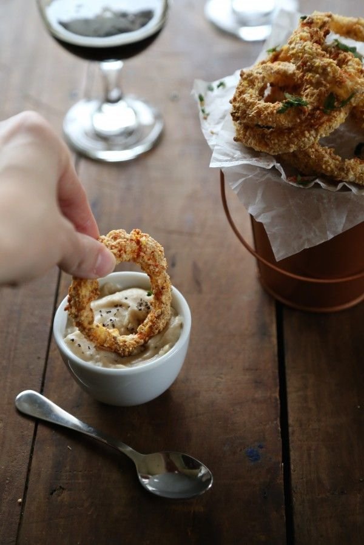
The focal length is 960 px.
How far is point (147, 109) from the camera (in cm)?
73.6
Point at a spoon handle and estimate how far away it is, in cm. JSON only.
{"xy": [65, 419], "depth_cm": 53.2}
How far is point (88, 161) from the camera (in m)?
0.697
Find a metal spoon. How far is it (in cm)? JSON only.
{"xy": [148, 466], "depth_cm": 51.2}
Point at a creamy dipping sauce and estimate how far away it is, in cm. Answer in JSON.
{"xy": [126, 323], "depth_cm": 53.1}
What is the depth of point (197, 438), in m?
0.531
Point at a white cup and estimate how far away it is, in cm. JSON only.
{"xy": [127, 376], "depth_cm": 49.6}
